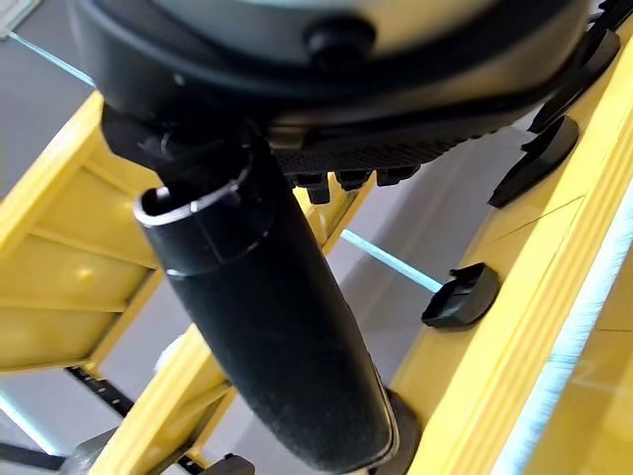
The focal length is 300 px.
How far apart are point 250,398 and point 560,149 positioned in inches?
29.25

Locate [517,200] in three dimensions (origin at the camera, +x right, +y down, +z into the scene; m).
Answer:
(0.478, -0.105, 0.703)

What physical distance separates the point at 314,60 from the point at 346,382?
6.5 cm

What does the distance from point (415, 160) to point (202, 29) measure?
0.05 meters

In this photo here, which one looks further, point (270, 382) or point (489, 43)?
point (270, 382)

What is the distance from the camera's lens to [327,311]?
0.07 metres

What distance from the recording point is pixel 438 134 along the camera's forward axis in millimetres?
58

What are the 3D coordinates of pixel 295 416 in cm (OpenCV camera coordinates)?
(-0.4, 4.0, 7.0)

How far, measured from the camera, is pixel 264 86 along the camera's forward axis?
46 millimetres

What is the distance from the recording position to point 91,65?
0.153ft

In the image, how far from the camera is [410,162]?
71mm

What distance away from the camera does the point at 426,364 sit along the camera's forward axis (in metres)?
0.64

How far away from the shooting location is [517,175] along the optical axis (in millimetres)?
666

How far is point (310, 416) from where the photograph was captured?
7.0 cm

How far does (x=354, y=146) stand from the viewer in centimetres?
6.1

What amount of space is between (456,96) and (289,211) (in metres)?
0.04

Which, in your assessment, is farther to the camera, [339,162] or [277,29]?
[339,162]

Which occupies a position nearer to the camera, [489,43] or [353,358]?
[489,43]

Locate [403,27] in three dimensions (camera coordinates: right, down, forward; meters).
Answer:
(0.012, -0.030, 0.042)

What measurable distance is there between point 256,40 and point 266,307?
0.144 feet
